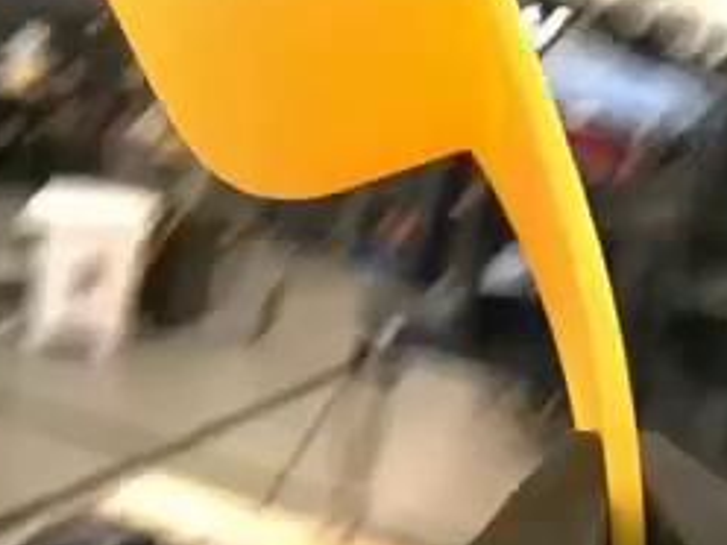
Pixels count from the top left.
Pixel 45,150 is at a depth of four hundred ninety-five centimetres.
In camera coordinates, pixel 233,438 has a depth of three hundred fifty-five centimetres.
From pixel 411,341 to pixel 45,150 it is four hundred twenty-four centimetres.
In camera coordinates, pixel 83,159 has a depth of five hundred one centimetres.
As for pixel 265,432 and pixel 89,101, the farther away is pixel 89,101.
